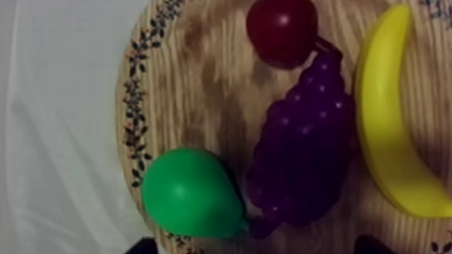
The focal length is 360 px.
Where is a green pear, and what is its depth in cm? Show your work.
Pixel: (189, 192)
Endpoints: (142, 193), (240, 193)
Apparent size = 240 - 142 = 98 px
Actual size ≈ 7.5 cm
Distance from the camera = focal length · actual size / apparent size = 360 · 7.5 / 98 = 27.6 cm
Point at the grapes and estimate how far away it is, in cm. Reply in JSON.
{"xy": [303, 153], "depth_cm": 22.8}
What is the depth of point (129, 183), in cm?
32.7
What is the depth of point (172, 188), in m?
0.253
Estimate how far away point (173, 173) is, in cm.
25.5
